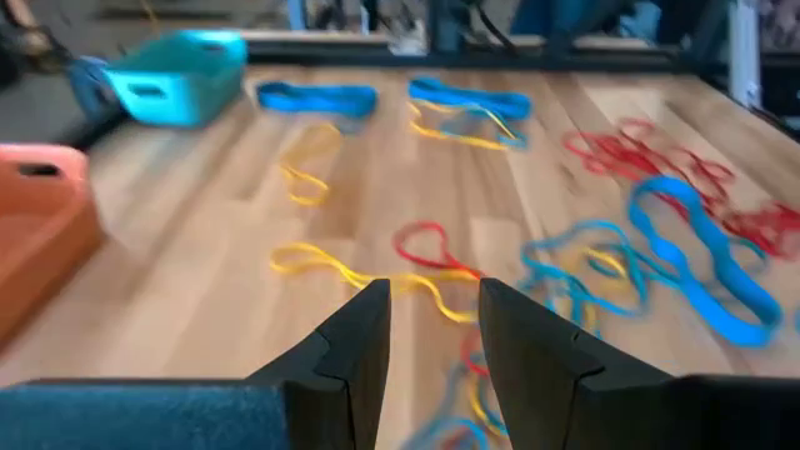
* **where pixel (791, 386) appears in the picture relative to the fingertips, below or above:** below
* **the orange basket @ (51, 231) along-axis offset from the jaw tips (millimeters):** 131
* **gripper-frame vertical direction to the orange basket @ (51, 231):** down
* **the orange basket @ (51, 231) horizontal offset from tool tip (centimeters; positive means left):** +22
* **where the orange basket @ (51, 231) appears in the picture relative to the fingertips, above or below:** above
